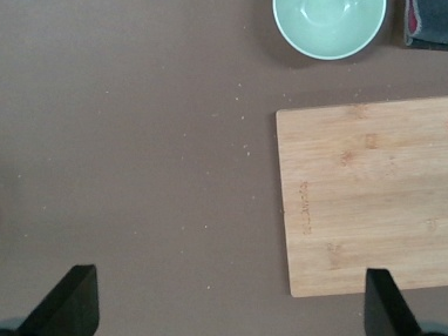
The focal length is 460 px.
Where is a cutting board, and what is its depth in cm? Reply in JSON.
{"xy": [378, 194], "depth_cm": 54.7}
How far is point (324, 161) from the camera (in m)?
0.541
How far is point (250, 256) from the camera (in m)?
0.572
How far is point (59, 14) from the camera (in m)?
0.531
